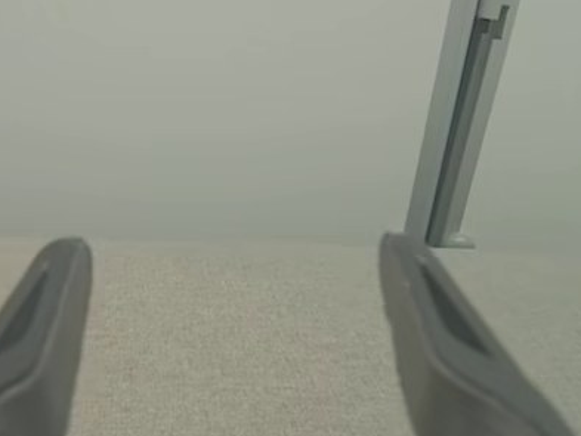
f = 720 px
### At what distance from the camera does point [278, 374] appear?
346 mm

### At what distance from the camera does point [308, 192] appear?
761 mm

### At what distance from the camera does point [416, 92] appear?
744 mm

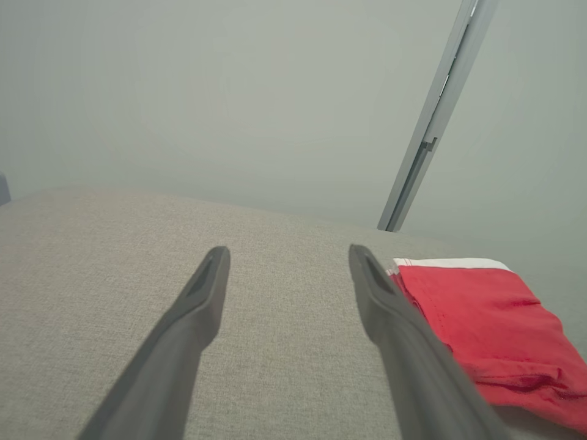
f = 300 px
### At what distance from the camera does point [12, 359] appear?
187 mm

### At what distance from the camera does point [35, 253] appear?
282 mm

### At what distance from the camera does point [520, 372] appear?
201 mm

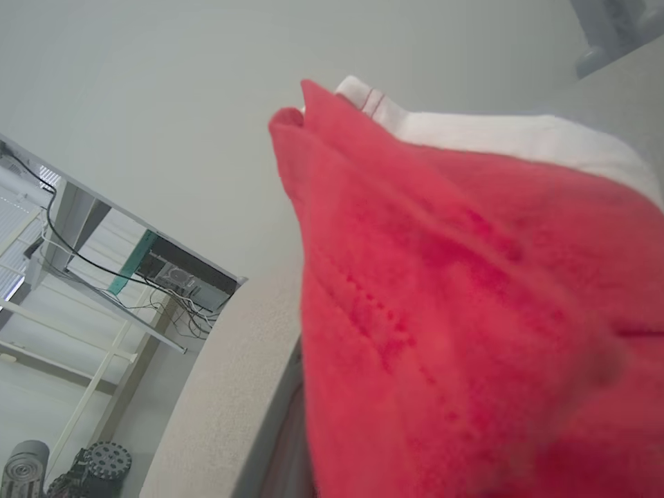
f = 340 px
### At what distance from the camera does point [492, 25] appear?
457 mm

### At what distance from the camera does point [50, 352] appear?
1822 mm

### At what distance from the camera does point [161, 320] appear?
1896 mm

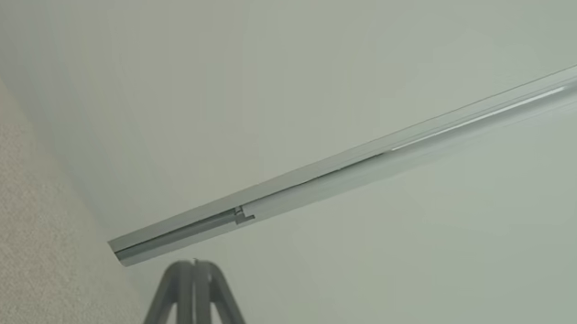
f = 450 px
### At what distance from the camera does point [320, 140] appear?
740 mm

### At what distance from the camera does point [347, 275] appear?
854 mm

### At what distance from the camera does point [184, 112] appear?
659 mm

